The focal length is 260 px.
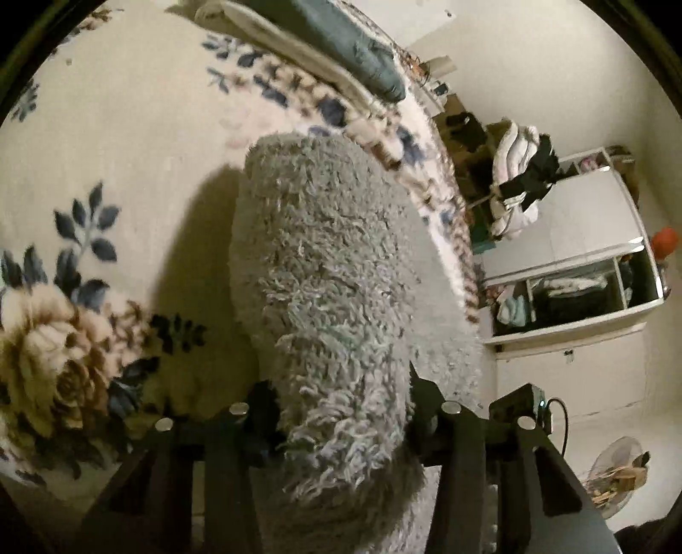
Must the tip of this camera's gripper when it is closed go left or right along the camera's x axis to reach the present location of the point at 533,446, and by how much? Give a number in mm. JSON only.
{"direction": "right", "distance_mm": 59}

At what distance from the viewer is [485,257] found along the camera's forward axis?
2.144 m

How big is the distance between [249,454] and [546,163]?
1.977m

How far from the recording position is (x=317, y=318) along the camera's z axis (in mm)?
86

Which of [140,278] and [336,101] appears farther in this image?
[336,101]

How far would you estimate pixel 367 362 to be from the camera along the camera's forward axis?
8.1cm

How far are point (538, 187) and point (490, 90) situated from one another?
888mm

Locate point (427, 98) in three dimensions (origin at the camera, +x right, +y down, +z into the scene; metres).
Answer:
(0.506, -1.117, 1.196)

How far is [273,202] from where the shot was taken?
109mm

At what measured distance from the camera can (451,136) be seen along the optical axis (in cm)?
138.3

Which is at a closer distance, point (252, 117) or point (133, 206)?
point (133, 206)

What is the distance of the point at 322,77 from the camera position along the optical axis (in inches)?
10.10

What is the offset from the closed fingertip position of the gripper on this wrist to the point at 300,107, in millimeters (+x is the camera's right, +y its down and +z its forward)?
(-45, -227, 100)

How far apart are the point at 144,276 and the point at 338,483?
14.0 cm

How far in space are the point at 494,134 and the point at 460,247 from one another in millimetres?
1590

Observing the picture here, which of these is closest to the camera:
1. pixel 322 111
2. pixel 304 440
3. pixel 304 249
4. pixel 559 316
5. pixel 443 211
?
pixel 304 440

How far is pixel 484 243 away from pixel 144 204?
6.963 ft

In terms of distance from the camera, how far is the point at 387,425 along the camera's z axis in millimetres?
74

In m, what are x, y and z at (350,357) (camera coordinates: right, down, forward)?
(0.003, 0.023, 0.080)

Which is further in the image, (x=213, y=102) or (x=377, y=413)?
(x=213, y=102)

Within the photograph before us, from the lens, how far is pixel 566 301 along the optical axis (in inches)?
60.24

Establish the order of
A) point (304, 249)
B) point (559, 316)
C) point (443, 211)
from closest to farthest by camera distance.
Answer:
point (304, 249)
point (443, 211)
point (559, 316)

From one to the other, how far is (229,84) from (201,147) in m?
0.093

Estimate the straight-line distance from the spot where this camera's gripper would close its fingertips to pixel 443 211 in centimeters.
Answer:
41.7

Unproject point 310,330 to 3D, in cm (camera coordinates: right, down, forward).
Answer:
(-1.0, 1.5, 8.4)

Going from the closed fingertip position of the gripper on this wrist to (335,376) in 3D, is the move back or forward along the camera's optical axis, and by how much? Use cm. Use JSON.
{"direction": "back", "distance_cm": 5.3}

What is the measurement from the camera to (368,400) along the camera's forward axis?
2.96 inches
